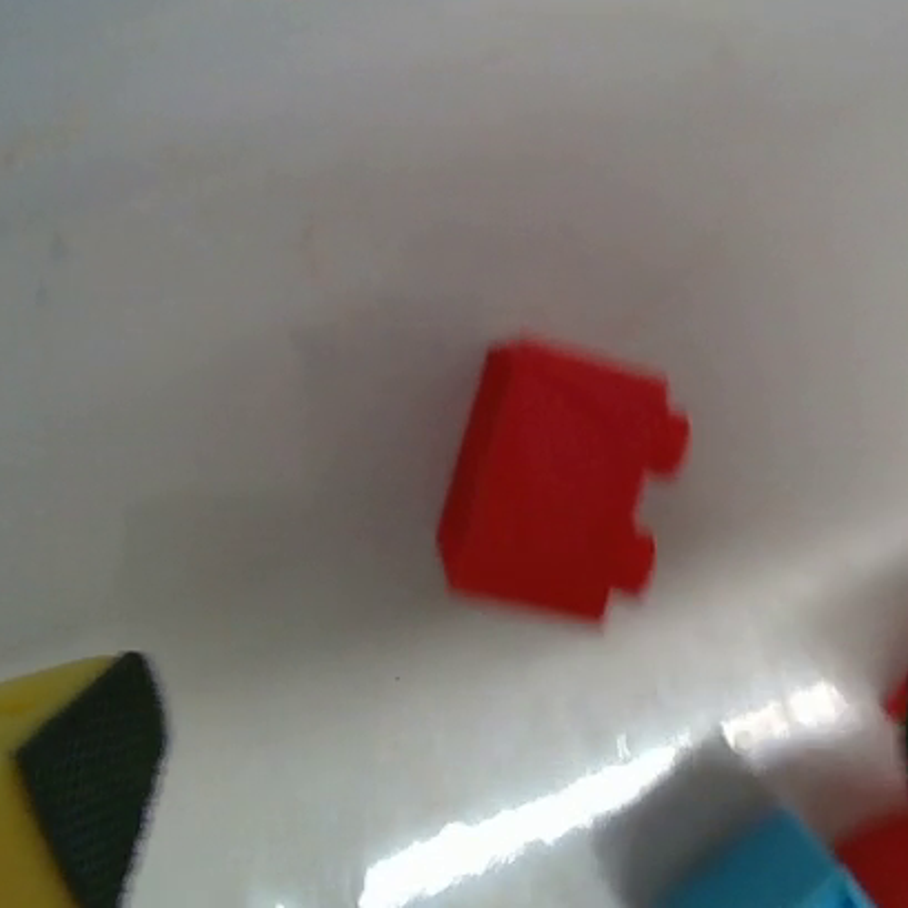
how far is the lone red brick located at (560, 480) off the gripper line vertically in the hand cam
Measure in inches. up 0.6 inches
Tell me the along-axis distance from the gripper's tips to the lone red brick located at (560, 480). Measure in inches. roughly 0.8 inches
